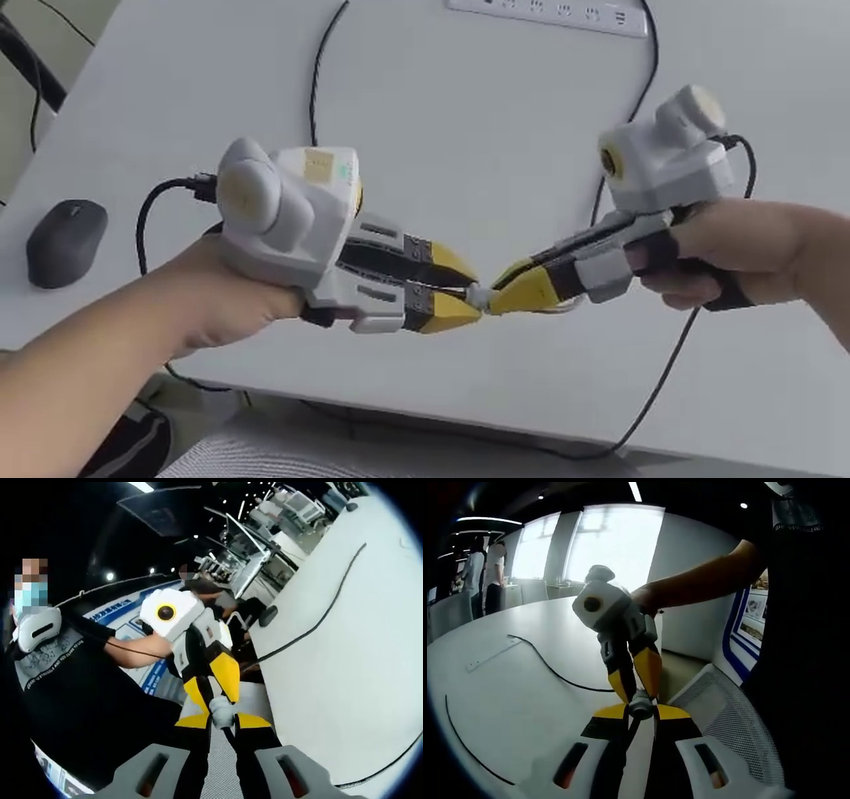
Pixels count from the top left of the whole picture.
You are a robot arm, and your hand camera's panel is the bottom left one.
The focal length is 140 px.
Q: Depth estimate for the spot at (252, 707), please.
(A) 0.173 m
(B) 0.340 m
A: (B) 0.340 m
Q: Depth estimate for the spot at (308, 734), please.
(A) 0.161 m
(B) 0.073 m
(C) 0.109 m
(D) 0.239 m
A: (A) 0.161 m
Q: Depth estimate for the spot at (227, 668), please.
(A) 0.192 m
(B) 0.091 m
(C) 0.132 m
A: (C) 0.132 m
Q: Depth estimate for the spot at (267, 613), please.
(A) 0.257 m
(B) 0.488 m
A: (B) 0.488 m
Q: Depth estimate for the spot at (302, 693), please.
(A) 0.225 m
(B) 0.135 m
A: (A) 0.225 m
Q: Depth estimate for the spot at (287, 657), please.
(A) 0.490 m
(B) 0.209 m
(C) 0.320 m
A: (C) 0.320 m
